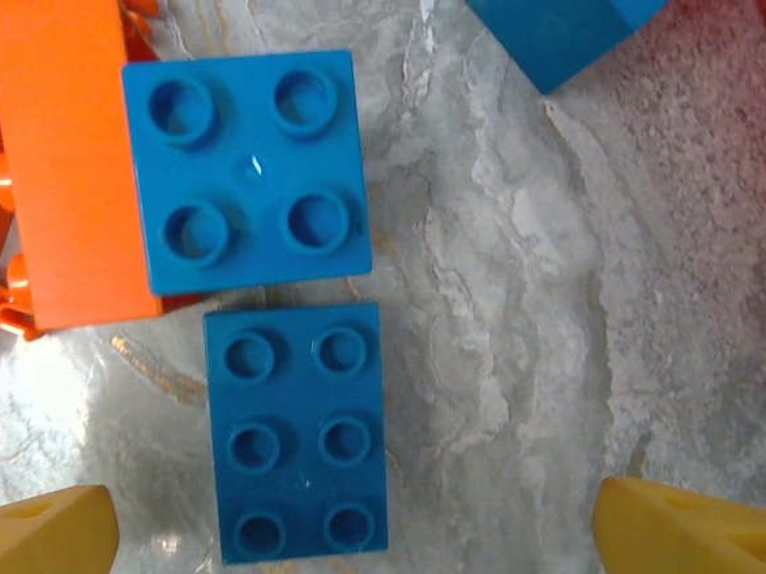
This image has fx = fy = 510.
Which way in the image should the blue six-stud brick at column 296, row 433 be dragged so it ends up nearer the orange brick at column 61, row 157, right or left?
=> left
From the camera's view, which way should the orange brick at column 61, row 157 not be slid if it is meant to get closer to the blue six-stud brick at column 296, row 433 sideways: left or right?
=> left
